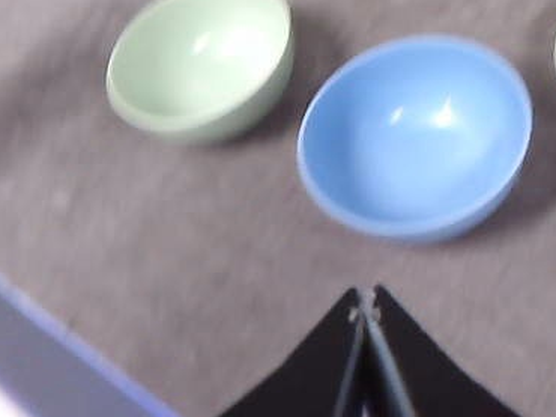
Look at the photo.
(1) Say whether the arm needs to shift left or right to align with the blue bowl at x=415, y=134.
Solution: right
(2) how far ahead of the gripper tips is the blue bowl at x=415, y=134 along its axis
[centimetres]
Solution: 30.6
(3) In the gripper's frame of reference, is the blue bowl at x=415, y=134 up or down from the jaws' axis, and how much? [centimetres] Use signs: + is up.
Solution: -6.4
